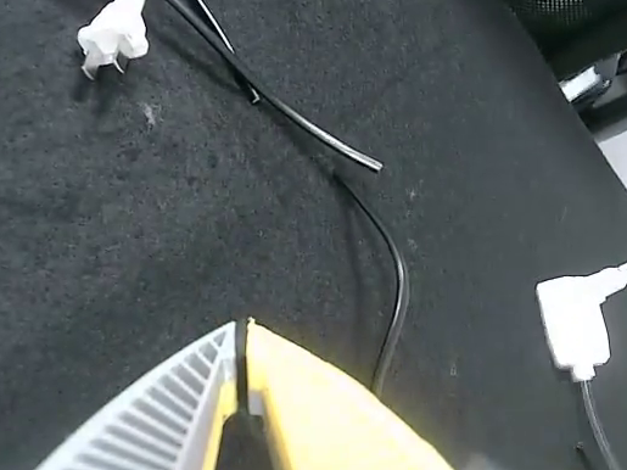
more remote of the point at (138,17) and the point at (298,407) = the point at (138,17)
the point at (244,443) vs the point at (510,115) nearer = the point at (244,443)
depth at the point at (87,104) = 20.5 cm
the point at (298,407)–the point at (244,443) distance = 11.2 cm
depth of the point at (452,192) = 31.8 cm
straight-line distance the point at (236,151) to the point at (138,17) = 6.5 cm
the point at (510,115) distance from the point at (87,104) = 27.8 cm
